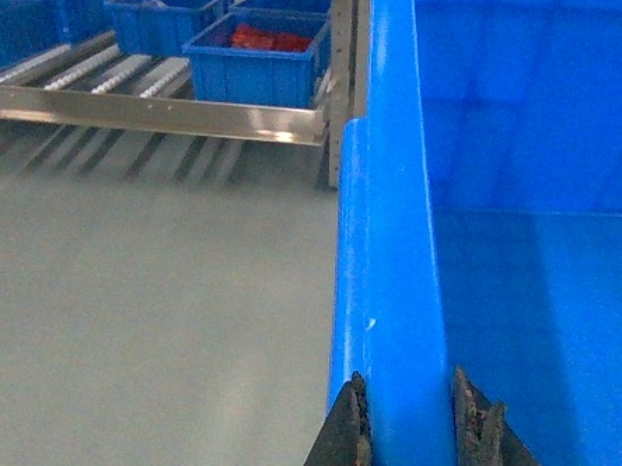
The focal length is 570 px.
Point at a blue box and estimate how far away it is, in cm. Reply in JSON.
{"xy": [227, 74], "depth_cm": 147.2}
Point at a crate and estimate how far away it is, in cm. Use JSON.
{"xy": [159, 18], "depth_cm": 185.4}
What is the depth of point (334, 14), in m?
1.478
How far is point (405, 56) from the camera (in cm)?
16.7
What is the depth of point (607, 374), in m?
0.281
